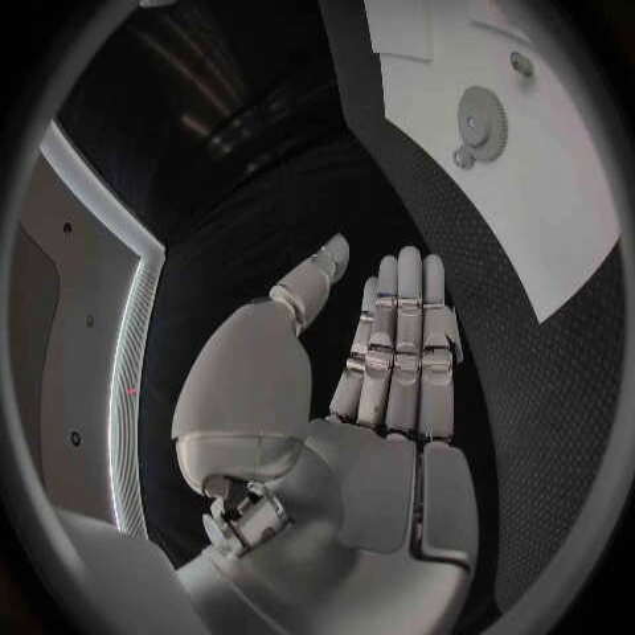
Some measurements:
From the camera, how far is the surface at <347, 191>?
1: 0.438 m
2: 1.688 m
3: 0.860 m
4: 0.223 m
=> 3: 0.860 m
How far into the scene is the surface at <423, 167>, counting from the camera?
1: 0.623 m
2: 0.209 m
3: 0.361 m
4: 0.121 m
=> 2: 0.209 m
Depth estimate for the surface at <242, 295>, please.
1: 0.877 m
2: 1.544 m
=> 1: 0.877 m
